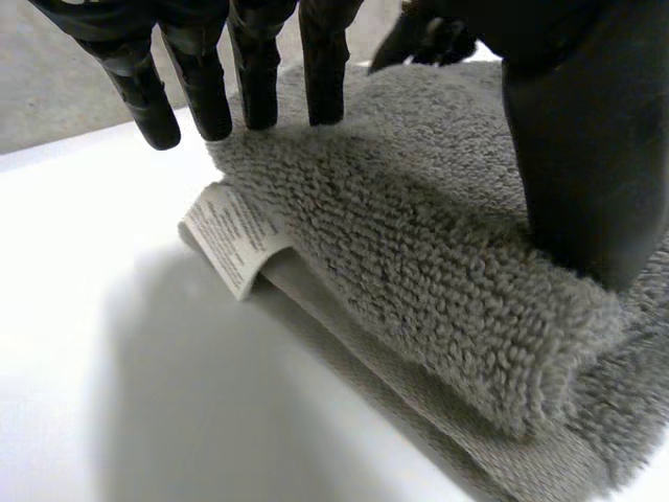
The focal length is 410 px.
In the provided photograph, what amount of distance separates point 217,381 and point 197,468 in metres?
0.043

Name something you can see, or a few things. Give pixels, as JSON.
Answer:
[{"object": "white care label", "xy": [236, 234]}, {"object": "towel", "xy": [417, 260]}]

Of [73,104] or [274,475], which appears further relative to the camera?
[73,104]

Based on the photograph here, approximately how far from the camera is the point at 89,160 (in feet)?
1.341

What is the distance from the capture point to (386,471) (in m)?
0.174

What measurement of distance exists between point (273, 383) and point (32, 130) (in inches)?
21.91

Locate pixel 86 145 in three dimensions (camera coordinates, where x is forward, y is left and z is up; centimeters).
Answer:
(50.1, 30.7, 13.4)

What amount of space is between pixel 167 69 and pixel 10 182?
32.5cm

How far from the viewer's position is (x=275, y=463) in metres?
0.175

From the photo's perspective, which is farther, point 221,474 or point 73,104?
point 73,104

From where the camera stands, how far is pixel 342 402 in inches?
7.88

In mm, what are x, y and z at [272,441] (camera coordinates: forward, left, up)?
(183, 28, -84)

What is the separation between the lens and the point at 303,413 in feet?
0.638

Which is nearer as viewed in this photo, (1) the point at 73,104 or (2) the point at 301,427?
(2) the point at 301,427

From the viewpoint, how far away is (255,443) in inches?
7.17

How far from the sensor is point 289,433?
187 mm

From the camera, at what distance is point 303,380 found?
209 millimetres

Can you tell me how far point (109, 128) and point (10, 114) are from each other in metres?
0.112
